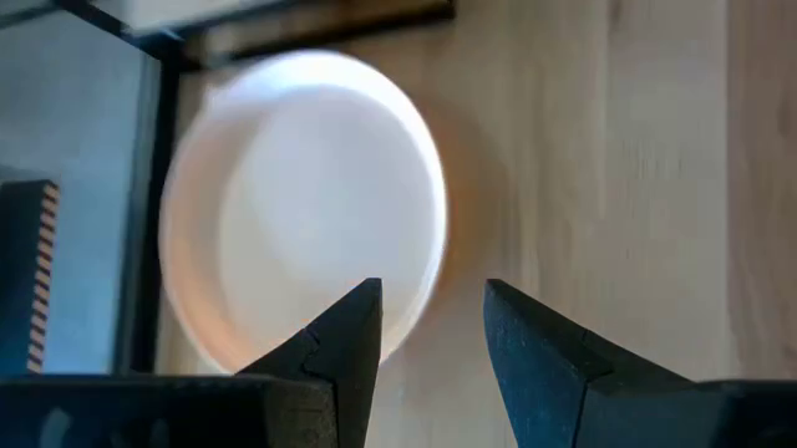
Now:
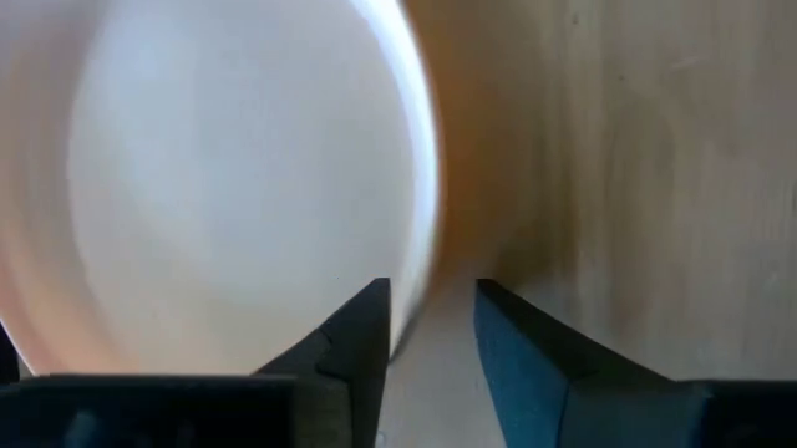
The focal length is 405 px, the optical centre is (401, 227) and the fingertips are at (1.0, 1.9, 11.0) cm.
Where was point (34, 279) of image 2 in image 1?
[193, 280]
